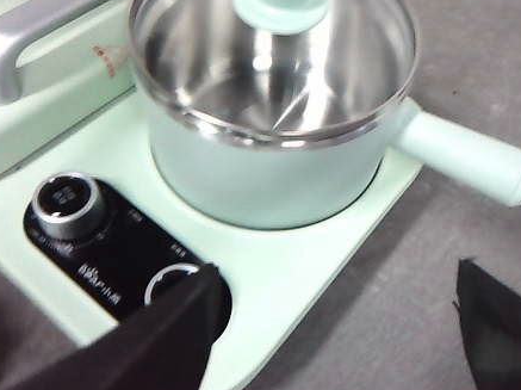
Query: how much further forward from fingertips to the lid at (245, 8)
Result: Roughly 17.5 cm.
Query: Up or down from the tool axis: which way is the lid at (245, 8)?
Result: Up.
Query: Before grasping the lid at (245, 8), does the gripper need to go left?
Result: Yep.
